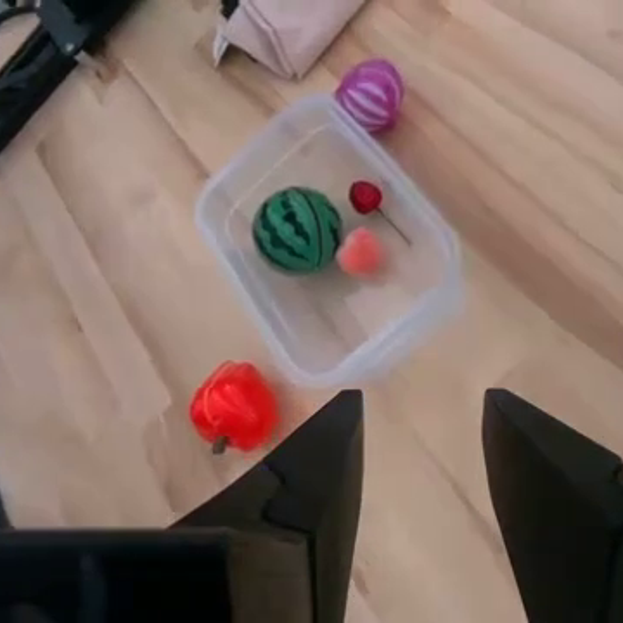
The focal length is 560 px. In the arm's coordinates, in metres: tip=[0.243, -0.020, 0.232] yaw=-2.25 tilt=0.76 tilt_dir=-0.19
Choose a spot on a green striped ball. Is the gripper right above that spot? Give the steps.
Green striped ball: at (298, 229)
Spot straight below the gripper: (571, 460)
Error right in the picture ≈ -0.152 m
Error up in the picture ≈ 0.147 m
Picture right, in the arm's axes = (cos(yaw), sin(yaw)) = (cos(-2.25), sin(-2.25)) = (-0.628, -0.778)
Picture up, in the arm's axes = (-sin(yaw), cos(yaw)) = (0.778, -0.628)
Move = error right × picture right + error up × picture up = -0.152 × (-0.628, -0.778) + 0.147 × (0.778, -0.628) = (0.210, 0.026) m
Goal = tip + move = (0.243, -0.020) + (0.210, 0.026) = (0.453, 0.006) m
Distance to move = √(0.210² + 0.026²) = 0.212 m
Lined up (within 0.02 m)? 0.212 ≥ 0.02, so no
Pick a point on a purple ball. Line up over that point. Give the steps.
Purple ball: at (374, 94)
Spot straight below the gripper: (571, 460)
Error right in the picture ≈ -0.106 m
Error up in the picture ≈ 0.251 m
Picture right, in the arm's axes = (cos(yaw), sin(yaw)) = (cos(-2.25), sin(-2.25)) = (-0.628, -0.778)
Picture up, in the arm's axes = (-sin(yaw), cos(yaw)) = (0.778, -0.628)
Move = error right × picture right + error up × picture up = -0.106 × (-0.628, -0.778) + 0.251 × (0.778, -0.628) = (0.262, -0.075) m
Goal = tip + move = (0.243, -0.020) + (0.262, -0.075) = (0.505, -0.095) m
Distance to move = √(0.262² + (-0.075)²) = 0.273 m
Lined up already (within 0.02 m)? 0.273 ≥ 0.02, so no
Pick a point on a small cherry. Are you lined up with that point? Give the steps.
Small cherry: at (367, 199)
Spot straight below the gripper: (571, 460)
Error right in the picture ≈ -0.121 m
Error up in the picture ≈ 0.182 m
Picture right, in the arm's axes = (cos(yaw), sin(yaw)) = (cos(-2.25), sin(-2.25)) = (-0.628, -0.778)
Picture up, in the arm's axes = (-sin(yaw), cos(yaw)) = (0.778, -0.628)
Move = error right × picture right + error up × picture up = -0.121 × (-0.628, -0.778) + 0.182 × (0.778, -0.628) = (0.218, -0.020) m
Goal = tip + move = (0.243, -0.020) + (0.218, -0.020) = (0.461, -0.040) m
Distance to move = √(0.218² + (-0.020)²) = 0.219 m
Lined up (within 0.02 m)? 0.219 ≥ 0.02, so no
